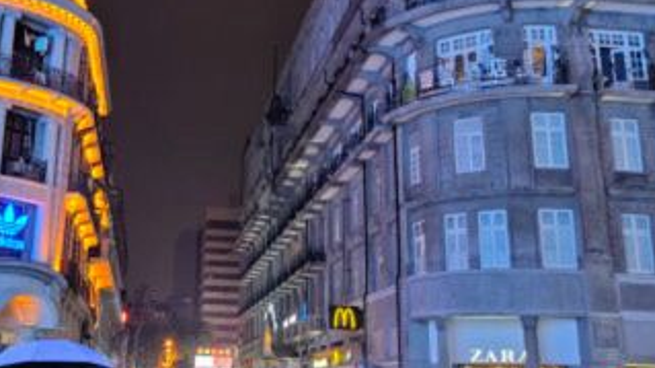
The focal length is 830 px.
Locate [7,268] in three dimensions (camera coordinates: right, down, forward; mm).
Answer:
(-12055, 3201, 30540)

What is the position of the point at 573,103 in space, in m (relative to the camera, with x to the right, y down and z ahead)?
(8.96, -2.99, 31.81)

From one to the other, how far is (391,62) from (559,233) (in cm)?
1066

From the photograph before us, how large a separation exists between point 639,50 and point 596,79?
2.70 m

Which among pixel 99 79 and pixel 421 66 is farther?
pixel 99 79

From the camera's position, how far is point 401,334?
107 ft

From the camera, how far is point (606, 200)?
3139 cm

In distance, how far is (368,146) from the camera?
3789 cm

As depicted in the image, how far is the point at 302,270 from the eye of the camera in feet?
165

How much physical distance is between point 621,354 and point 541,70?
10263mm

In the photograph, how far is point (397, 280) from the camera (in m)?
33.8

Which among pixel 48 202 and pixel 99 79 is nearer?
pixel 48 202

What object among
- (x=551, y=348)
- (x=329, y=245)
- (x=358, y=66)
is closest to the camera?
(x=551, y=348)

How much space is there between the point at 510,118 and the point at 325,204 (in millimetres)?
18731

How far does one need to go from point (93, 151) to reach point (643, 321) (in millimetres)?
28272

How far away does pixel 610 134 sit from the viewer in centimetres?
3219

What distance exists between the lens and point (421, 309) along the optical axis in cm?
3123

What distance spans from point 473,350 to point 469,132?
7.86 m

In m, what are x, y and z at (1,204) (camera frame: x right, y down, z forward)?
(-12.90, 0.84, 31.90)

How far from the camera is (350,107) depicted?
43566 mm

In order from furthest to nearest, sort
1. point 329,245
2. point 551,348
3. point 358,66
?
point 329,245 > point 358,66 > point 551,348

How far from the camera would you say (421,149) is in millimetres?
33021

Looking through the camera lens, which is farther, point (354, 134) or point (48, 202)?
point (354, 134)
